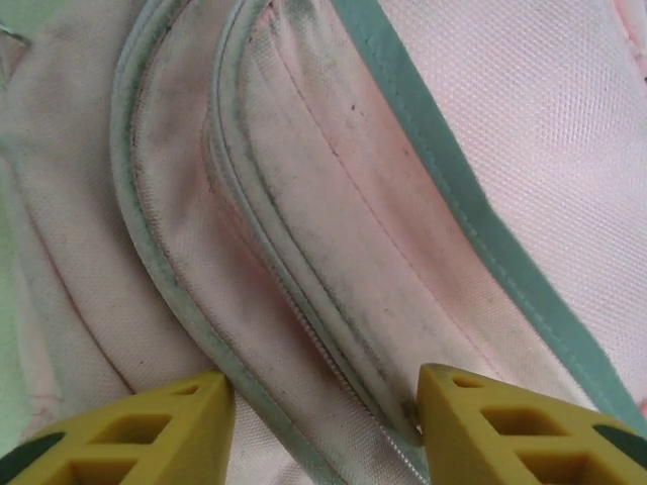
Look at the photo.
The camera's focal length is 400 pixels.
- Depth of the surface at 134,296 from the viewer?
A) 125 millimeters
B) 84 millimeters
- B
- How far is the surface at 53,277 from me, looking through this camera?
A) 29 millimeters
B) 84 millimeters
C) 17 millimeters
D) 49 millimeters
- B
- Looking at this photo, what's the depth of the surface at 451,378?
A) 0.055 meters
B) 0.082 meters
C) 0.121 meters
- B
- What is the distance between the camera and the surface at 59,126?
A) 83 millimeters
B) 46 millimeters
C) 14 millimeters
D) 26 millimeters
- A
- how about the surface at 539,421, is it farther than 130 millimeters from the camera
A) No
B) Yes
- A
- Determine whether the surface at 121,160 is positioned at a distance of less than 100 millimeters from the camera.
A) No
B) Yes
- B
